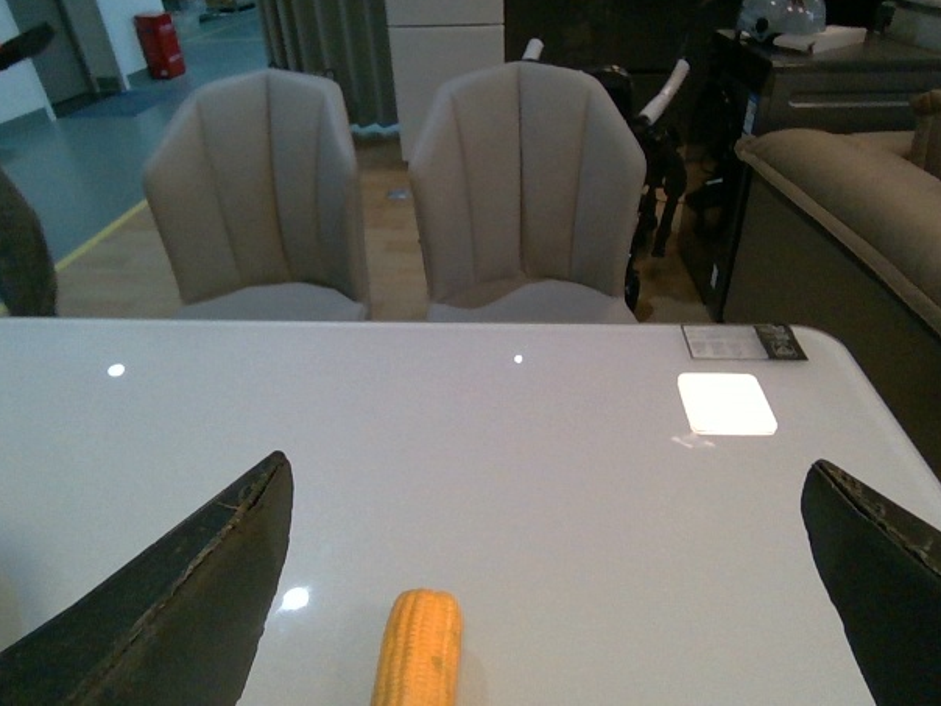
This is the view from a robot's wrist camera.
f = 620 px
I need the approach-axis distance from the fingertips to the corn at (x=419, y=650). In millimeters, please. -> 146 mm
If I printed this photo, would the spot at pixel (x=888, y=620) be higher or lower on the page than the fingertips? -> lower
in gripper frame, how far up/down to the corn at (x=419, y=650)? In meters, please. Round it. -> 0.27 m down
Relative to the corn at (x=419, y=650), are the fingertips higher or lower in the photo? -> higher
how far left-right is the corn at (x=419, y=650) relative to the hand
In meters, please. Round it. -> 0.05 m left
